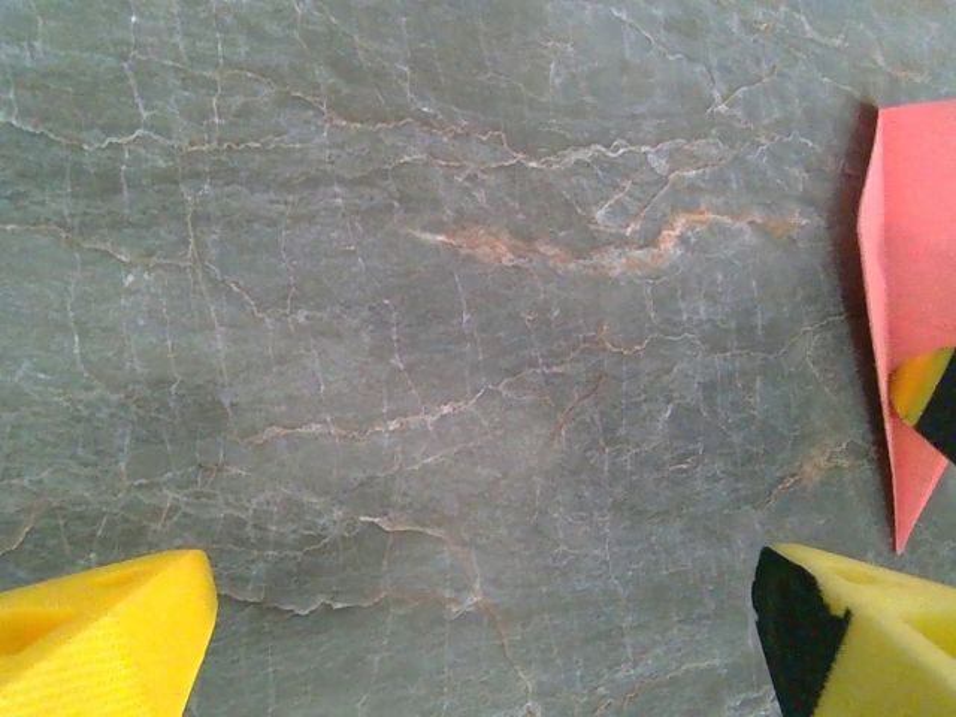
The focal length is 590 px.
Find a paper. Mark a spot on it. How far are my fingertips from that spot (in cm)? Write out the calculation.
Where the fingertips would meet: at (478, 577), depth ≈ 9.4 cm
Paper: at (907, 205), depth ≈ 27.6 cm
Forward = object depth - fingertip depth = 27.6 - 9.4 = 18.2 cm
Right of the fingertips ≈ 20.6 cm
Down from the fingertips ≈ -10.8 cm
Total distance = √(forward² + right² + down²) = √(18.2² + 20.6² + (-10.8)²) = 29.5 cm
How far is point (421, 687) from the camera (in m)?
0.153
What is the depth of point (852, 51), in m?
0.281
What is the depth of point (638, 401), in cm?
19.6
